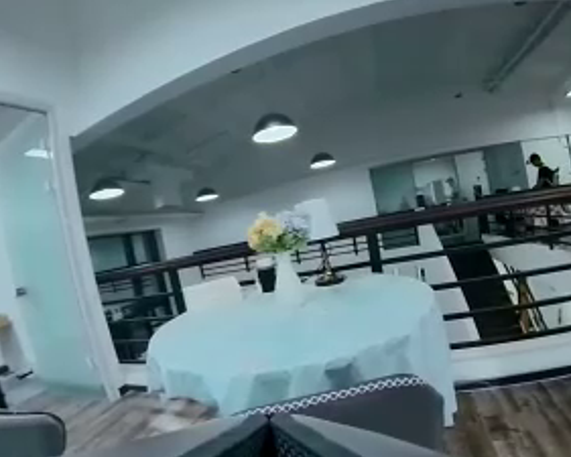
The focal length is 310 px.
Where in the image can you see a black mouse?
I'd need a view that shows the black mouse, and this one doesn't.

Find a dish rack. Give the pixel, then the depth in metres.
I can't answer that: there isn't a dish rack in the photo.

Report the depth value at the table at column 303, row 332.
Approximately 0.77 m.

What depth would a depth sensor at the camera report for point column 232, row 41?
1.71 m from the camera.

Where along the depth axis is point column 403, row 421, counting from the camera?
Close to 0.33 m.

